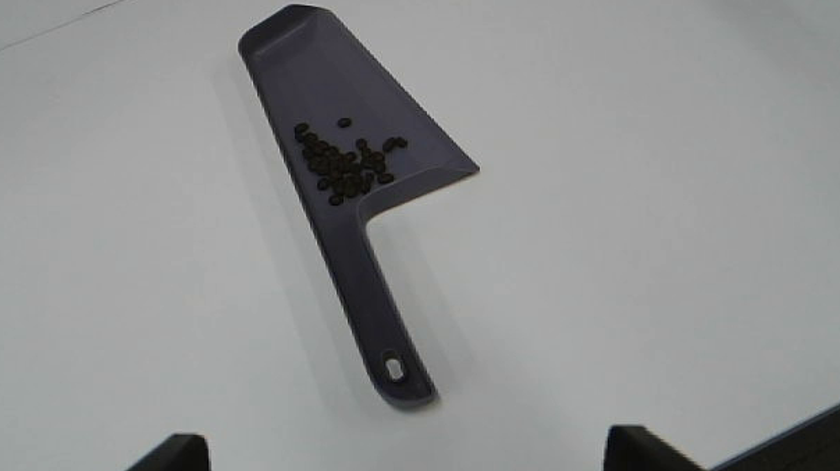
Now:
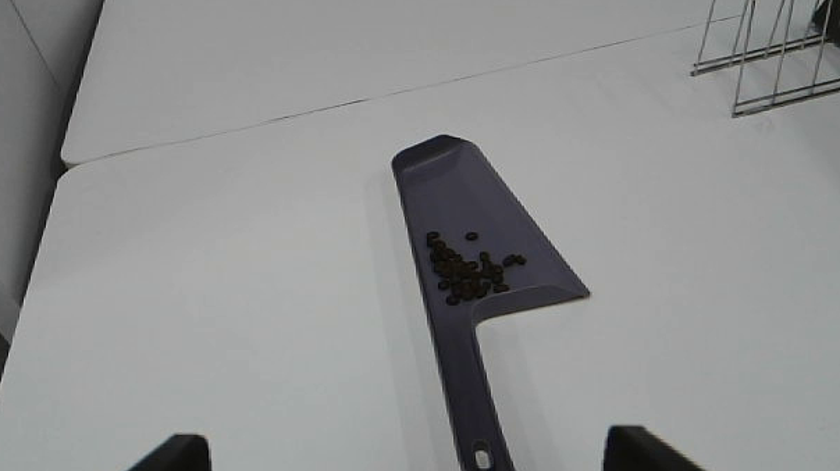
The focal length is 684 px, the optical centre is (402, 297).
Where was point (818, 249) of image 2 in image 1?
[701, 82]
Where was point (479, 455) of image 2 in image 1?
[390, 364]
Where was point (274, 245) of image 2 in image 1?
[121, 165]
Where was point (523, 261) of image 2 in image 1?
[404, 144]
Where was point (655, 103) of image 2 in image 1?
out of view
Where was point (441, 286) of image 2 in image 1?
[321, 186]
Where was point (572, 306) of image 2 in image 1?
[462, 185]
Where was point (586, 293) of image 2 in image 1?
[475, 169]
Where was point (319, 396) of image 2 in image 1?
[207, 332]
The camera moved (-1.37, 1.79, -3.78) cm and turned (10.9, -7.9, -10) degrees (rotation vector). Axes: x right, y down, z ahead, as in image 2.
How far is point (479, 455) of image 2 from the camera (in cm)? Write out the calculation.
Match in image 1: (390, 364)
Lens distortion: small
Without the rotation = (390, 364) rotated by (-10.9, 7.9, 10) degrees = (462, 505)
Disparity in y = 505 - 455 = 50 px
Pixels from centre = 505 - 297 = 208 px
Depth = (focal length · move down - pixels from centre · move ahead) / disparity = (684 · 1.79 - 208 · (-3.78)) / 50 = (1224.36 - (-786.24)) / 50 = 2010.6 / 50 = 40.2 cm
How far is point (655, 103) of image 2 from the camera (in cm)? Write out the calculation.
Match in image 1: out of view, so can't triangulate
Estimated depth ≈ 60.5 cm
